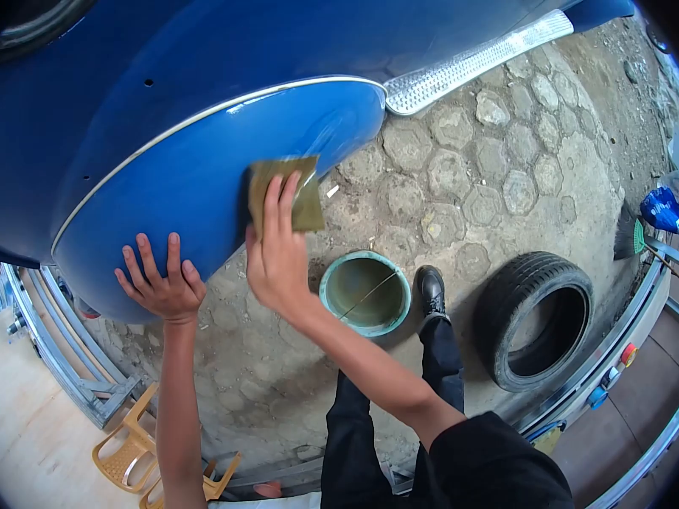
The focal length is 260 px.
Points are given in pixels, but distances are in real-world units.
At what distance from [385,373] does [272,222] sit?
0.239m

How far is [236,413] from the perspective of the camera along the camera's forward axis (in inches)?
50.69

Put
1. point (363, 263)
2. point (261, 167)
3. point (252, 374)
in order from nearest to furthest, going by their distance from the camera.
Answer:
point (261, 167) → point (363, 263) → point (252, 374)

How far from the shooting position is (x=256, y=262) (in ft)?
0.958

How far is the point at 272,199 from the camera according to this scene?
0.975 ft

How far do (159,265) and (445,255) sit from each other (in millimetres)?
967

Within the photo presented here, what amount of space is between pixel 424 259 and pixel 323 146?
770 mm

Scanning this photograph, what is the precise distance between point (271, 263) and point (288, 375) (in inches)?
43.05

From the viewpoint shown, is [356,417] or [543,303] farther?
[543,303]

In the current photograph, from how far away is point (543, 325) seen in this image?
1048mm

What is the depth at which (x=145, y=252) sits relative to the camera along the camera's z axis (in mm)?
229

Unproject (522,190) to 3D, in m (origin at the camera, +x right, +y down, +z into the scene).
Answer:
(0.777, -0.279, 0.880)

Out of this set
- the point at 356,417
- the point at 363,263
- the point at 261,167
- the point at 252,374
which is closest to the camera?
the point at 261,167

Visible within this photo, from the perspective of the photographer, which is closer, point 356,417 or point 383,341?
point 356,417

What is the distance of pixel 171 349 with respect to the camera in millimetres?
295

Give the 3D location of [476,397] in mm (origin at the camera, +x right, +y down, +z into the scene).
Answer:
(799, 807, 1182)

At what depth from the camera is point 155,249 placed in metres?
0.241

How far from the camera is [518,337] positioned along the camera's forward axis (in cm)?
105.6

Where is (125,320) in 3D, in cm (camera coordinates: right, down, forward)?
(-130.0, 38.9, 114.7)

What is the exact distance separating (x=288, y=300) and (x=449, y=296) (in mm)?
900

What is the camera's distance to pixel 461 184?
899 mm

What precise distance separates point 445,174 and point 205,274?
2.839ft
